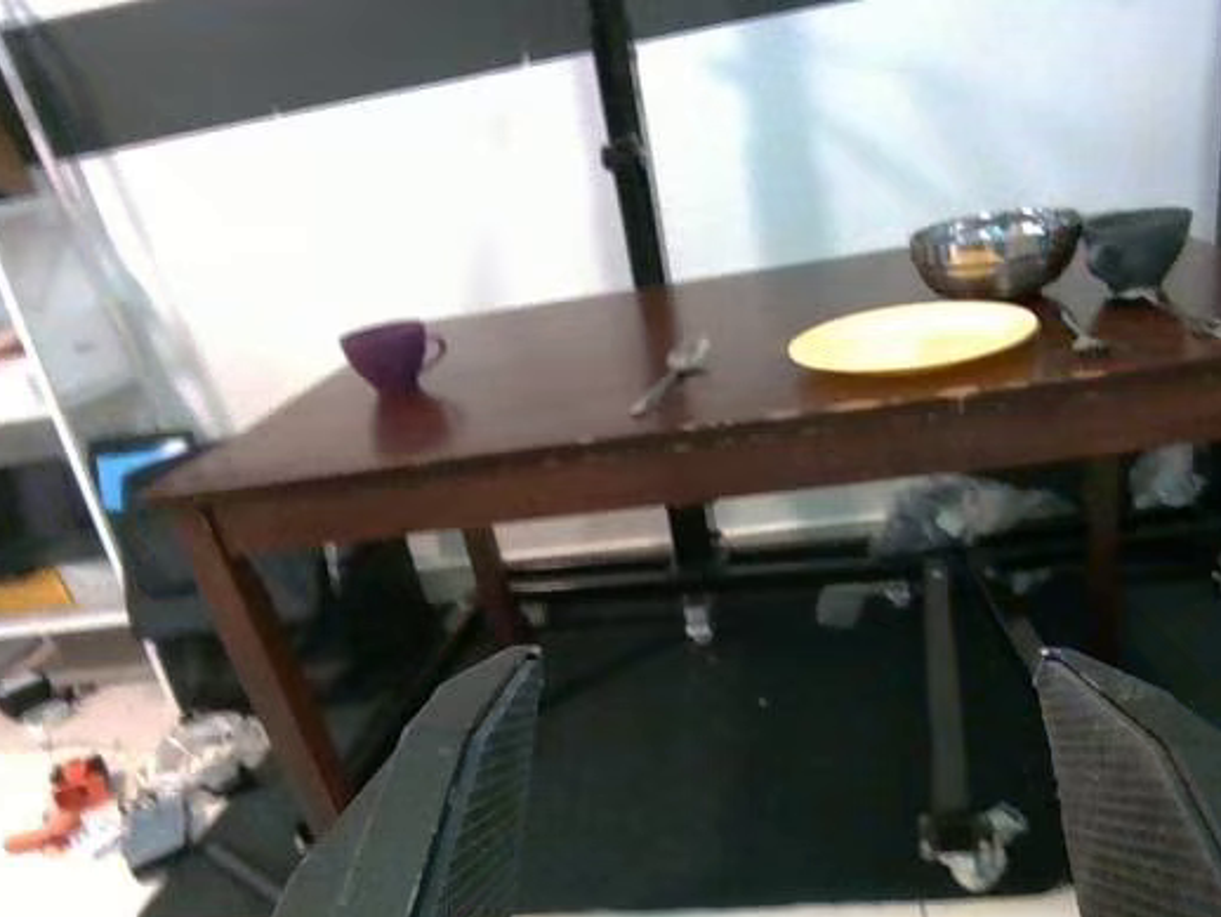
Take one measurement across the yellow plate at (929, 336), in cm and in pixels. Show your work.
True size ~ 19.5 cm
Endpoints: (788, 352), (1039, 324)
Size in the image = sqrt((1039 - 788)**2 + (352 - 324)**2) = 253 px
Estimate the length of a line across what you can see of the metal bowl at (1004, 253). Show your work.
True size ~ 14.3 cm
Endpoints: (911, 253), (1073, 253)
Size in the image = 1073 - 911 = 162 px
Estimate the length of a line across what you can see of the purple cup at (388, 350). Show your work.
True size ~ 7.5 cm
Endpoints: (364, 379), (413, 321)
Size in the image = sqrt((413 - 364)**2 + (379 - 321)**2) = 76 px
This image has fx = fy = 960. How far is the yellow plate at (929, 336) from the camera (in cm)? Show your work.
Depth = focal length * true size / size in the image = 960 * 19.5 / 253 = 74.0 cm
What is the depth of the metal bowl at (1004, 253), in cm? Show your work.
Depth = focal length * true size / size in the image = 960 * 14.3 / 162 = 84.7 cm
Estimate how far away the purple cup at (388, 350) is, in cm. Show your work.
Depth = focal length * true size / size in the image = 960 * 7.5 / 76 = 94.7 cm
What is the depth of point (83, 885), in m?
1.302
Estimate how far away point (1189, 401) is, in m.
0.661
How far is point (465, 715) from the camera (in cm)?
9.0
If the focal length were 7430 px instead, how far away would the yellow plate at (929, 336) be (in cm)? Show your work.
Depth = focal length * true size / size in the image = 7430 * 19.5 / 253 = 572.7 cm
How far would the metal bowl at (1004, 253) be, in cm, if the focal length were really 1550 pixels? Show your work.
Depth = focal length * true size / size in the image = 1550 * 14.3 / 162 = 136.8 cm
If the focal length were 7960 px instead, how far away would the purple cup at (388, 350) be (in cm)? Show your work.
Depth = focal length * true size / size in the image = 7960 * 7.5 / 76 = 785.5 cm
